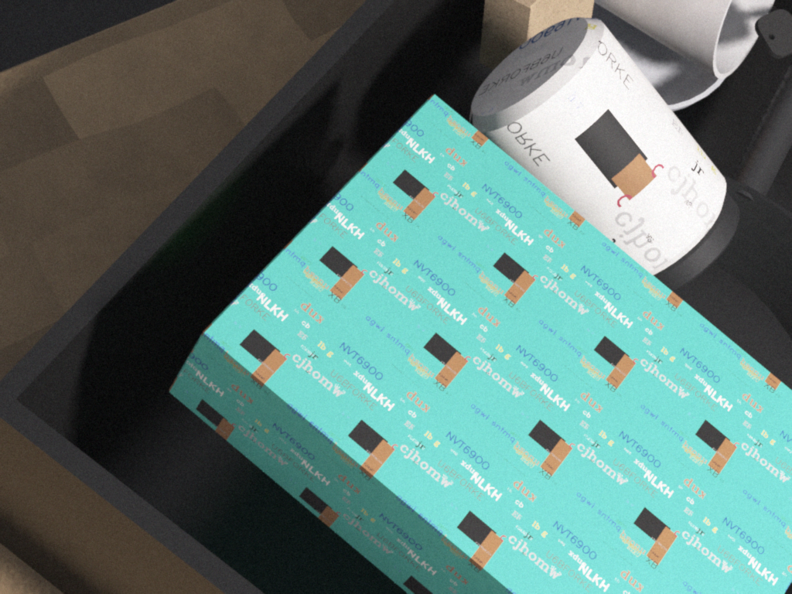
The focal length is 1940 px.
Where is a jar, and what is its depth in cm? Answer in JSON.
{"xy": [609, 148], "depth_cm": 98.5}
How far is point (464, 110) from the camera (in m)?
1.179
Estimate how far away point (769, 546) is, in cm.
88.8
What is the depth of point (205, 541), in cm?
102.9
